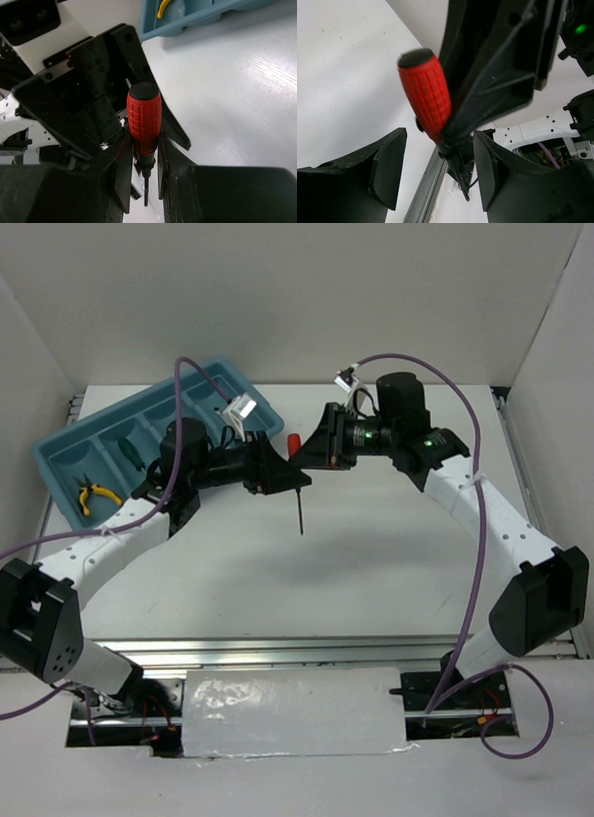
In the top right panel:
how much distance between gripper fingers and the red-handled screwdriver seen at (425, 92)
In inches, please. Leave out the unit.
2.5

